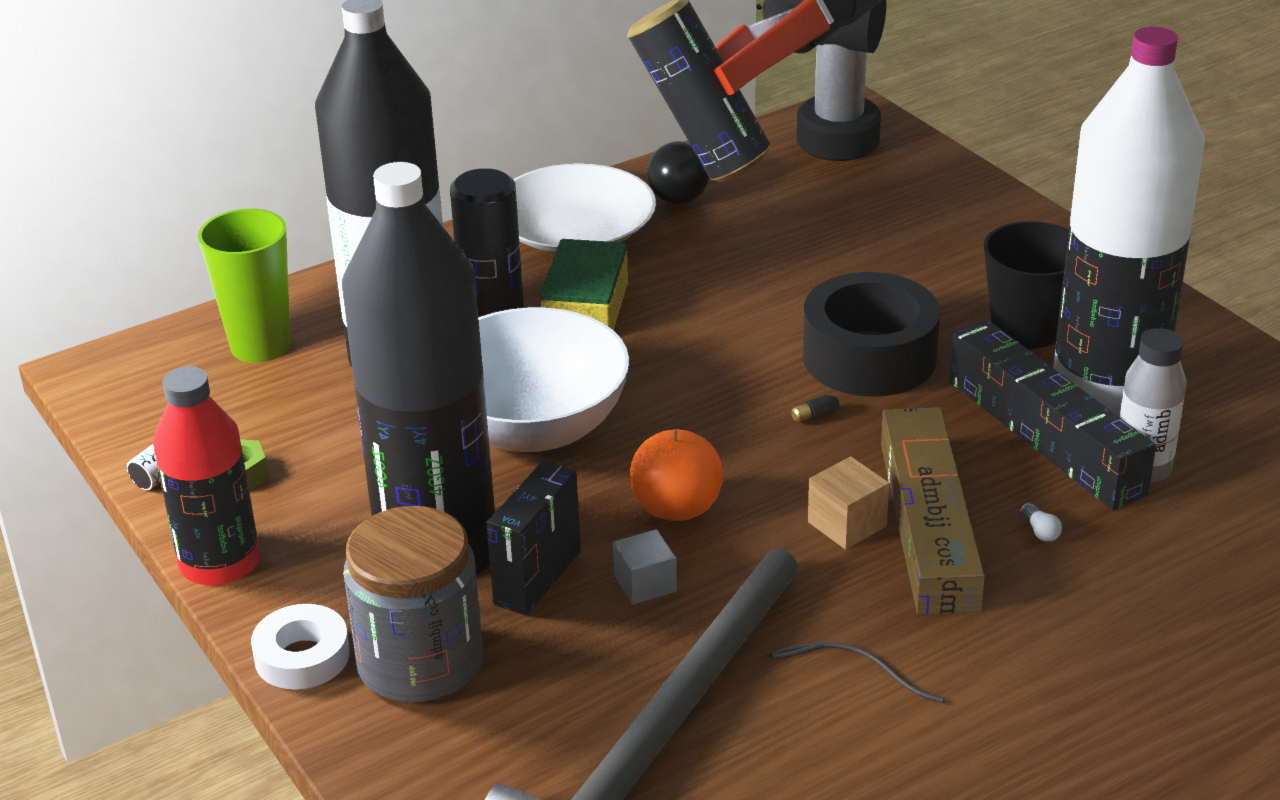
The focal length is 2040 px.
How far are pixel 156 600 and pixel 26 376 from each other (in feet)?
1.72

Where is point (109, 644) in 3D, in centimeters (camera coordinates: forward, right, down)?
(214.2, -55.6, 25.6)

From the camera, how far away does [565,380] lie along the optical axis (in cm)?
163.2

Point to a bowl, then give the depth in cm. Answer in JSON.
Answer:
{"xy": [580, 204], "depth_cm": 186.8}

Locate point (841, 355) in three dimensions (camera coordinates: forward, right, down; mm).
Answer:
(1609, 159, -35)

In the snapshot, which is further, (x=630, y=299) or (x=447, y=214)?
(x=447, y=214)

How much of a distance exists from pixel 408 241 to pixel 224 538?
0.28 m

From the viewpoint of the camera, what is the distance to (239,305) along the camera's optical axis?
5.388ft

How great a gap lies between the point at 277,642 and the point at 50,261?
2.113ft

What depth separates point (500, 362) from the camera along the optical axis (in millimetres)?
1635

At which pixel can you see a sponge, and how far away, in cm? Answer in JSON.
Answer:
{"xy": [587, 279], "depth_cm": 169.7}

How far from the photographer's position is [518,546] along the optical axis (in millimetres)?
1387

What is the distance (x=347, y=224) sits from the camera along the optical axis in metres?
1.58

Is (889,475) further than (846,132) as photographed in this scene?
No

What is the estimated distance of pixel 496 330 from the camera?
1631 mm

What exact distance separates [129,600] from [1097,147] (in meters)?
1.15

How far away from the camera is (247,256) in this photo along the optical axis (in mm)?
1611

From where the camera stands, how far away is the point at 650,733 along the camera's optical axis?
1.30 metres
